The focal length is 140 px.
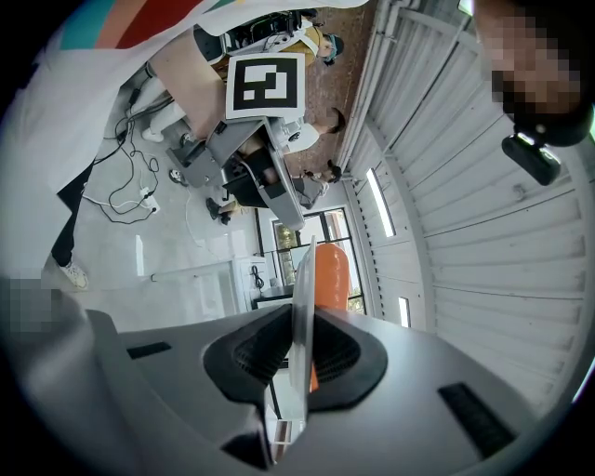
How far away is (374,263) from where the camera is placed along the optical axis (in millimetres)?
3356

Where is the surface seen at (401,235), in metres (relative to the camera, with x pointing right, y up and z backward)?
(1.794, -0.003, -2.153)

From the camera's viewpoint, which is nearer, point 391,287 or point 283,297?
point 283,297

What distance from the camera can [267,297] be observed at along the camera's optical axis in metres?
0.765

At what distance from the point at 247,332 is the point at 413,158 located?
242.2cm

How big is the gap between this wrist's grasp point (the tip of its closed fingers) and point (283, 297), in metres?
0.703

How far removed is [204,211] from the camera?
1.574 meters

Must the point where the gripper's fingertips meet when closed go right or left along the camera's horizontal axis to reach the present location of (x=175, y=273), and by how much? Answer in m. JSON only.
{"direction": "left", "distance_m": 0.836}

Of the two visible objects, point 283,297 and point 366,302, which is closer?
point 283,297

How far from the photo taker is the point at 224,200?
2.157 meters

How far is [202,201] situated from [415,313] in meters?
3.802

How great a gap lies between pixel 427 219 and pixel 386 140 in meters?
1.488

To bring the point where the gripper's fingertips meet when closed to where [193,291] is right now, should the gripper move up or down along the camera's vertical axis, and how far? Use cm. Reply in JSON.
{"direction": "down", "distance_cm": 32.8}

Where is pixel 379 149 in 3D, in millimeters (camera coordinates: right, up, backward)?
(1312, 1408, -1889)

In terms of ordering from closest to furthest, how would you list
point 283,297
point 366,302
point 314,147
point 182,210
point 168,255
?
point 283,297
point 168,255
point 182,210
point 314,147
point 366,302

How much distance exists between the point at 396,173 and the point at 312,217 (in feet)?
8.048

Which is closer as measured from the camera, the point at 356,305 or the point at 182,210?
the point at 182,210

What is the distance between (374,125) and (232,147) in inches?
120.30

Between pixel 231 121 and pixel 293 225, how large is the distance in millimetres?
134

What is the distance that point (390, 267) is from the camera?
102.95 inches

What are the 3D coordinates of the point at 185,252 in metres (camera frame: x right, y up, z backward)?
(-1.117, -0.166, -1.153)

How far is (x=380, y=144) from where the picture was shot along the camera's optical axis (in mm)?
1898

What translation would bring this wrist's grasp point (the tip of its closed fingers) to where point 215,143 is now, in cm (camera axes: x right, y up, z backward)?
(-7.5, 14.3, -0.4)

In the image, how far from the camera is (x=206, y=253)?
4.901 ft

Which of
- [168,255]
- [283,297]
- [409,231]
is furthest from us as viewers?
[409,231]

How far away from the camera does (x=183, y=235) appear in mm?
1167

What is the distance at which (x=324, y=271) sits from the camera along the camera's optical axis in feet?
0.406
